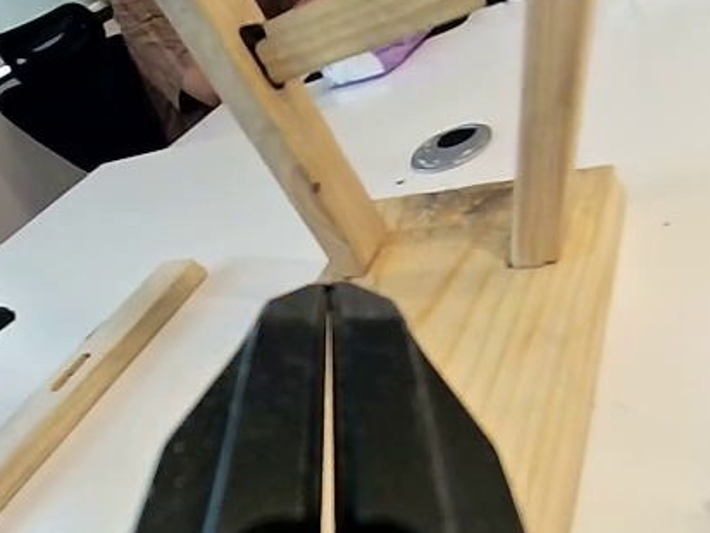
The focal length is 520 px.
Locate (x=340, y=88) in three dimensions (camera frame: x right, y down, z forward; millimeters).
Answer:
(-19, -218, 648)

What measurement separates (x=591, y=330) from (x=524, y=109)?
7.9 centimetres

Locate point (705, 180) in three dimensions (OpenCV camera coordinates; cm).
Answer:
(15.6, -3.8, 24.9)

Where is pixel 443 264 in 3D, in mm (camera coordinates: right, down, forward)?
(40, -1, 244)

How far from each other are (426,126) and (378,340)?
1.272 feet

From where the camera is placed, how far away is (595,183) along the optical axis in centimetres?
24.8

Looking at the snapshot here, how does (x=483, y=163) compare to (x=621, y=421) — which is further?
(x=483, y=163)

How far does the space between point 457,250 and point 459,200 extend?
4.3 centimetres

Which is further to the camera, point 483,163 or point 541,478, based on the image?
point 483,163

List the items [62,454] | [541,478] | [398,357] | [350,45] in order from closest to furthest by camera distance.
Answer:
[398,357]
[541,478]
[350,45]
[62,454]

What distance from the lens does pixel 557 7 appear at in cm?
16.3

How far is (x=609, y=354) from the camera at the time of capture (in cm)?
19.8

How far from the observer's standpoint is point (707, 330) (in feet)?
0.62

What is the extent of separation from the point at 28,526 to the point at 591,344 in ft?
0.92

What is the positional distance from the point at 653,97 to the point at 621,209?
4.75 inches

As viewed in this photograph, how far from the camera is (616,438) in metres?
0.17

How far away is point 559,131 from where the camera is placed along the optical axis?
187 millimetres

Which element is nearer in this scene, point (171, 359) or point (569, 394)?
point (569, 394)

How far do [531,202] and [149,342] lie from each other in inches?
10.43

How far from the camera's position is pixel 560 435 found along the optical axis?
161mm

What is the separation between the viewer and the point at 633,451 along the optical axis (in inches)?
6.61

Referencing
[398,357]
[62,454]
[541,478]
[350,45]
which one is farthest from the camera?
[62,454]

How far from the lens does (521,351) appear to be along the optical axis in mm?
187
